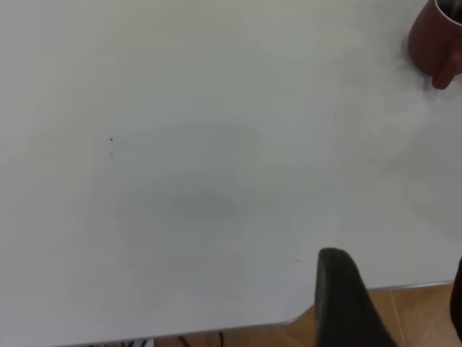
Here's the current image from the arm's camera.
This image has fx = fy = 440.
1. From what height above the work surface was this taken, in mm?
approx. 466mm
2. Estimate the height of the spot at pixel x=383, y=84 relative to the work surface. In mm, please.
approx. 0mm
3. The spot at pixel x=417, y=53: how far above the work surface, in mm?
approx. 22mm
